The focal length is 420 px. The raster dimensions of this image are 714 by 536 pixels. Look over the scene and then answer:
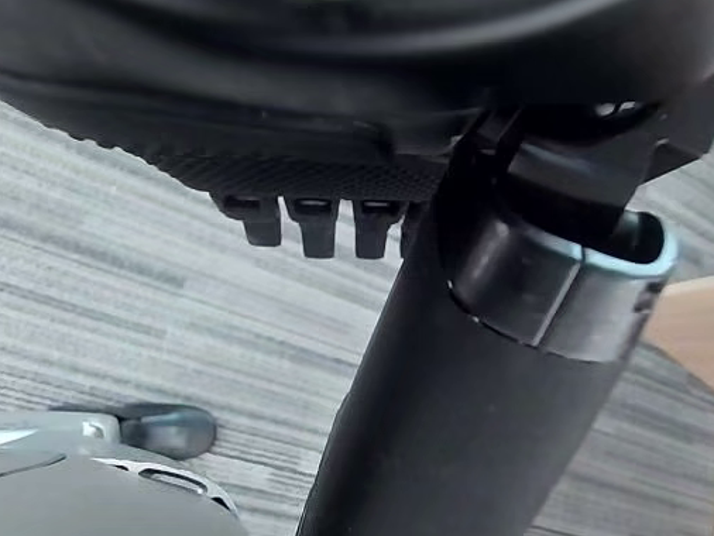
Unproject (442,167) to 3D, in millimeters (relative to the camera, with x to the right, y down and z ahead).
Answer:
(14, -16, 69)

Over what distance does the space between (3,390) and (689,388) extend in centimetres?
110.3

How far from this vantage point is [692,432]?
0.764m

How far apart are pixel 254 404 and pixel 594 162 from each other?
56.7 cm

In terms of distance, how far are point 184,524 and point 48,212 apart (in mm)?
525

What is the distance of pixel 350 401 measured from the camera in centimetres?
6.9

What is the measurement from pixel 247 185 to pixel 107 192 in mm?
547

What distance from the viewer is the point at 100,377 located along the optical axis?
0.512m

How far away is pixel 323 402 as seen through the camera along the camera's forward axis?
1.907ft

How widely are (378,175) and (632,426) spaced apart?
877 millimetres

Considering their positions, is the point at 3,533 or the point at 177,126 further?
the point at 3,533

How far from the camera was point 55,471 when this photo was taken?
0.153 m

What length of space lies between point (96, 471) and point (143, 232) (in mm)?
438

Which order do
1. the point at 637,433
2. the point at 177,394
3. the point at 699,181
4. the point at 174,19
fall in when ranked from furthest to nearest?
the point at 699,181
the point at 637,433
the point at 177,394
the point at 174,19

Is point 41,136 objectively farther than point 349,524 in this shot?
Yes

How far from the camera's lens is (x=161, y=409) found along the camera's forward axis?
20.32 inches

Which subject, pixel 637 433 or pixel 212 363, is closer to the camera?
pixel 212 363

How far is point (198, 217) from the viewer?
574 millimetres

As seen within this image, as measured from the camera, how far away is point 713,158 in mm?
928

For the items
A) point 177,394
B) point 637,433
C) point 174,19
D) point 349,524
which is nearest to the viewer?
point 174,19

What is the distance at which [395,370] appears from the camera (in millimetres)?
59

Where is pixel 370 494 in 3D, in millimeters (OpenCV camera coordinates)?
(2, 35, 63)

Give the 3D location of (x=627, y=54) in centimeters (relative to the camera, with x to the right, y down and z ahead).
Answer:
(2.6, -2.1, 4.2)
